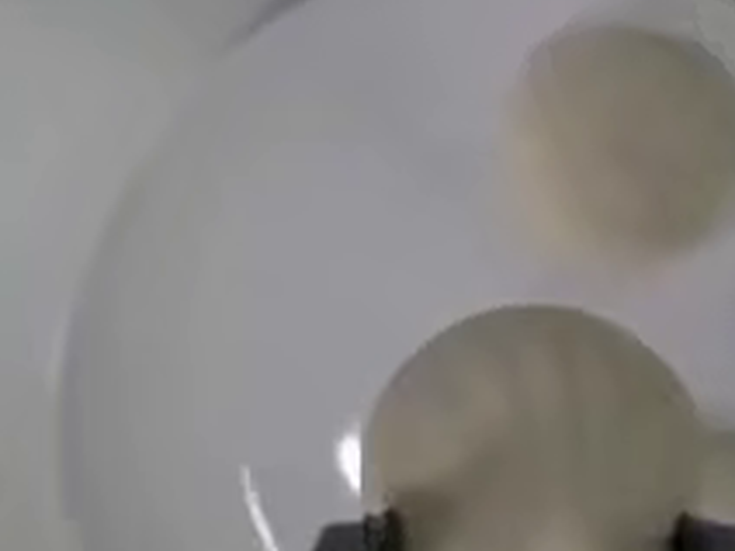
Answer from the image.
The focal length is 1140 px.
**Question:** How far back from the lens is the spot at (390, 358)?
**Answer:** Maybe 40.6 centimetres.

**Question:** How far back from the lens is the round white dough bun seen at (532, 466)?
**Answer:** Maybe 22.8 centimetres.

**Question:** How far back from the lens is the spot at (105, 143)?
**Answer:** Maybe 40.5 centimetres.

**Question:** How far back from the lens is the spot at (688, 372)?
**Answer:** Maybe 40.0 centimetres.

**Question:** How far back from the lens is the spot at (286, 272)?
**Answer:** Maybe 40.3 centimetres.

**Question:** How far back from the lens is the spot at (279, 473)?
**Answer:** Maybe 41.4 centimetres.

